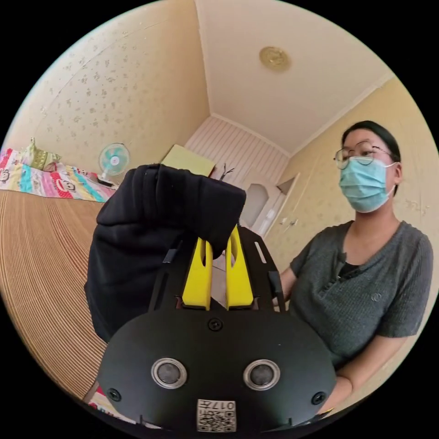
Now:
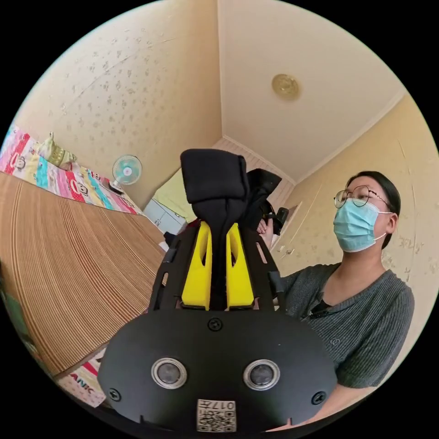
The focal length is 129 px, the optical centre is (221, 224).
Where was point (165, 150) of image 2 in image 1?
[152, 134]
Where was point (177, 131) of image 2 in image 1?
[162, 113]
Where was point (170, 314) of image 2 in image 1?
on the gripper
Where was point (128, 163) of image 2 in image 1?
[115, 152]
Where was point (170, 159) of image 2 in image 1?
[158, 142]
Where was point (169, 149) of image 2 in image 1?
[156, 132]
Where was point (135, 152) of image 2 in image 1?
[121, 140]
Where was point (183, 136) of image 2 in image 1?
[169, 118]
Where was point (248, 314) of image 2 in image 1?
on the gripper
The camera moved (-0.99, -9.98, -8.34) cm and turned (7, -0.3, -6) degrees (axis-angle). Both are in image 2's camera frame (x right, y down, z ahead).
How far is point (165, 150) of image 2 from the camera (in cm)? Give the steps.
Match in image 1: (152, 134)
Lens distortion: too large to triangulate
Depth by eye ≈ 194.8 cm
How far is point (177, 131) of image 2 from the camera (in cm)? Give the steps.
Match in image 1: (162, 113)
Lens distortion: too large to triangulate
Depth by eye ≈ 181.9 cm
